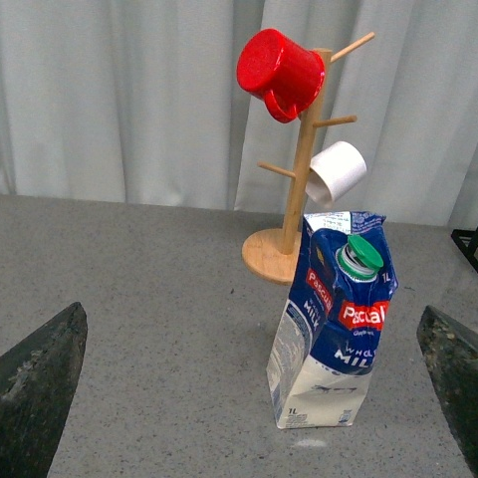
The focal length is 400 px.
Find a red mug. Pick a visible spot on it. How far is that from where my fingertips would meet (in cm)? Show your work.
Where the fingertips would meet: at (252, 317), depth ≈ 10.2 cm
Red mug: at (280, 72), depth ≈ 39.2 cm
Forward = object depth - fingertip depth = 39.2 - 10.2 = 29.0 cm
Right of the fingertips ≈ 5.7 cm
Down from the fingertips ≈ -19.0 cm
Straight-line distance = √(forward² + right² + down²) = √(29.0² + 5.7² + (-19.0)²) = 35.1 cm
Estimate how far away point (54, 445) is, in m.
0.085
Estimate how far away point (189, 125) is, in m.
0.635
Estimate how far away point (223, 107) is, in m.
0.616
